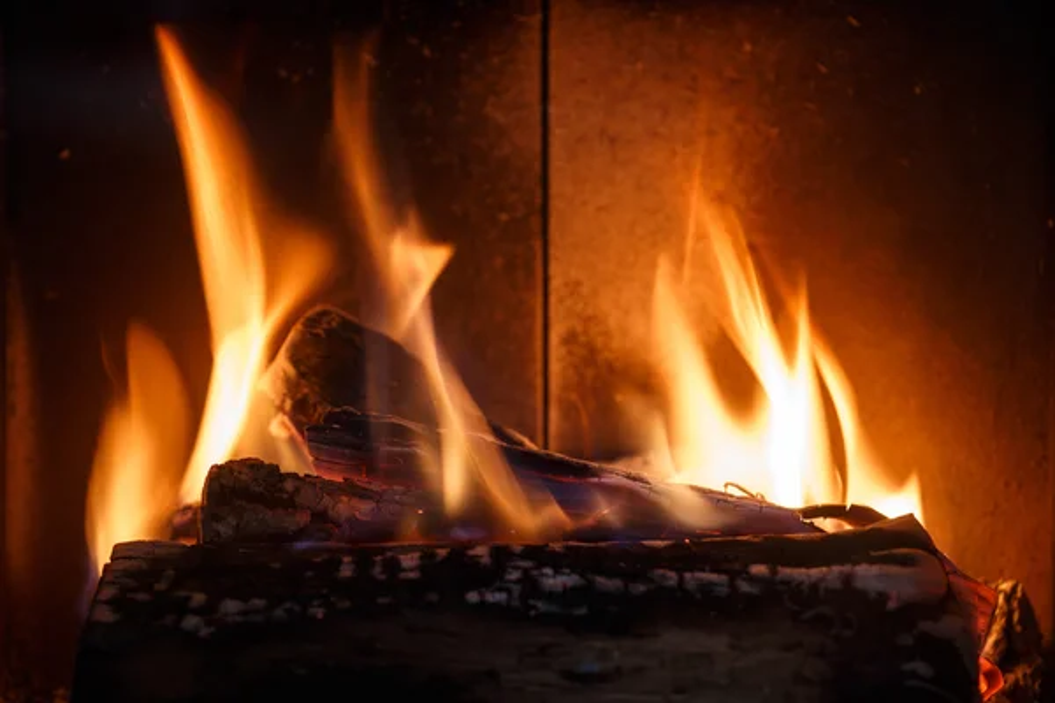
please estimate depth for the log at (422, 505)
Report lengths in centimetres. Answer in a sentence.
Along the camera's viewing axis, the log at (422, 505) is 64 centimetres out.
